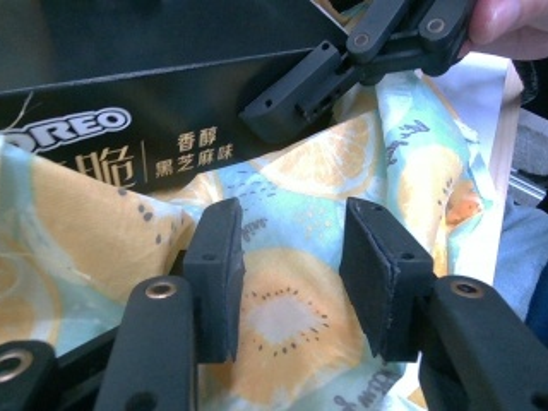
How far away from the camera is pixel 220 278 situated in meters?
0.070

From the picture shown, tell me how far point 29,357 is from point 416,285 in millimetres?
67

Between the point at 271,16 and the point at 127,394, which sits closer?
the point at 127,394

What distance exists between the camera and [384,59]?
131mm

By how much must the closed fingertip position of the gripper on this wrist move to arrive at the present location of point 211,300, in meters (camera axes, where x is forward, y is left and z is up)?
(-0.042, 0.017, -0.012)

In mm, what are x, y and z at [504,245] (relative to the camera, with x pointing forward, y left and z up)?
(328, -198, -35)

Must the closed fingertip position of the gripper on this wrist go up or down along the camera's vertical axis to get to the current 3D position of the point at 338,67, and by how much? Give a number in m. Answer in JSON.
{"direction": "up", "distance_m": 0.056}

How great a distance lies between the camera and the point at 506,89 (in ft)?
0.922

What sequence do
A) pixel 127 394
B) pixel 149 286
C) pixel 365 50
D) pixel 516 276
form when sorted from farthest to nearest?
pixel 516 276
pixel 365 50
pixel 149 286
pixel 127 394

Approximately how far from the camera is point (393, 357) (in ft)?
0.253

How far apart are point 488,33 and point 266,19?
0.261ft

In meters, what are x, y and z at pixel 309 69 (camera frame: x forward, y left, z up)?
(0.130, -0.012, 0.047)

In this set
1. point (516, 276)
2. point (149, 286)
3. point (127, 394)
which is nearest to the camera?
point (127, 394)

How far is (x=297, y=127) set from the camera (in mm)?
142

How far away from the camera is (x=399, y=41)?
12.9 cm

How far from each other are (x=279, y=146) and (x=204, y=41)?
50mm

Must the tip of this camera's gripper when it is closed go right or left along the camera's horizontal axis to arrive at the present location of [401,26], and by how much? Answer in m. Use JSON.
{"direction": "right", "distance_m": 0.040}

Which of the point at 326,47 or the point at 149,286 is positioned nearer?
the point at 149,286

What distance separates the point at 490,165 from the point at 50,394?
9.63 inches

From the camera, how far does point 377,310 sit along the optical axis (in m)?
0.078

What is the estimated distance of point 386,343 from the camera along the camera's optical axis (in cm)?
7.6

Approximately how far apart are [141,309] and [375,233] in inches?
1.98

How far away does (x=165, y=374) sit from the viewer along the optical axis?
0.050 metres

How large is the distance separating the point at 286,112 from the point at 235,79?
0.022m

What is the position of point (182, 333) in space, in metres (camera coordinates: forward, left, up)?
(0.057, 0.014, -0.020)

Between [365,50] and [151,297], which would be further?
[365,50]

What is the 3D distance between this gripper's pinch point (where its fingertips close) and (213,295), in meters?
0.047
